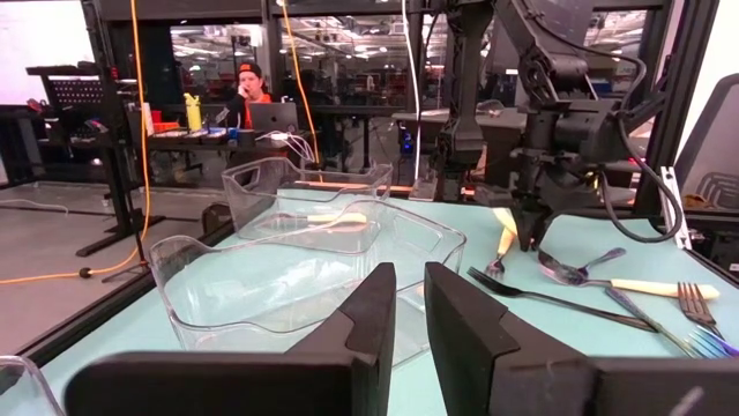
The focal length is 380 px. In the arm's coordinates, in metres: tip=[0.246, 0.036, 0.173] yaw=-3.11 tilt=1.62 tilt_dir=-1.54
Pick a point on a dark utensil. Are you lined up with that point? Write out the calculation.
Dark utensil: pixel (637, 322)
Spot straight below the gripper: below the image
Gap right in the image: about 0.280 m
Gap up in the image: about 0.245 m
Image right, in the arm's axes = (cos(yaw), sin(yaw)) = (cos(-3.11), sin(-3.11)) = (-1.000, -0.032)
Image up, in the arm's axes = (-sin(yaw), cos(yaw)) = (0.032, -1.000)
Move = gap right * image right + gap up * image up = 0.280 * (-1.000, -0.032) + 0.245 * (0.032, -1.000) = (-0.272, -0.254) m
New position = tip + move = (0.246, 0.036) + (-0.272, -0.254) = (-0.026, -0.218) m
Length of the move = sqrt((-0.272)^2 + (-0.254)^2) = 0.372 m
Lined up (within 0.02 m)? 0.372 >= 0.02, so no
